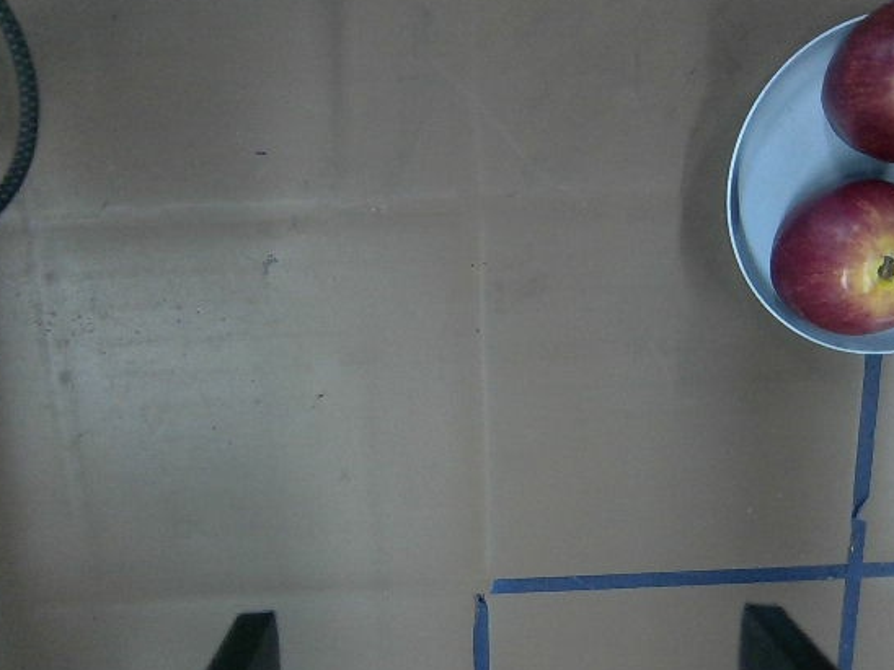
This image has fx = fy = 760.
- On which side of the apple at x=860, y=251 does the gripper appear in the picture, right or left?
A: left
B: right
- A
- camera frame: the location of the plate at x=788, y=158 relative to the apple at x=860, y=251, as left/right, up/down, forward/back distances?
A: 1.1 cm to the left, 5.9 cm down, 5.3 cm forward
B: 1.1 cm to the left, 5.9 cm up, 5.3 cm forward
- B
